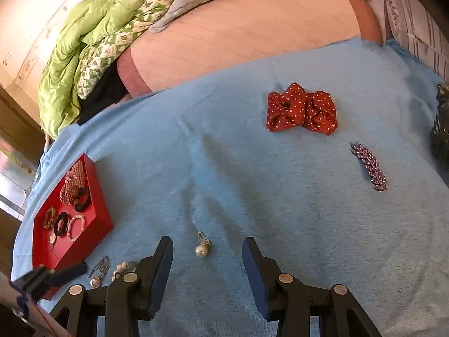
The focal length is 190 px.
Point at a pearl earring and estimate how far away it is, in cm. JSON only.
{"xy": [202, 250], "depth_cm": 17.2}
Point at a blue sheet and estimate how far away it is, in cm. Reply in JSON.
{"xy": [188, 159], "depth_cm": 25.3}
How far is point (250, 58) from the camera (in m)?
0.377
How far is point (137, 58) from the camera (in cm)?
41.2
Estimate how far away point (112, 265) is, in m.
0.214
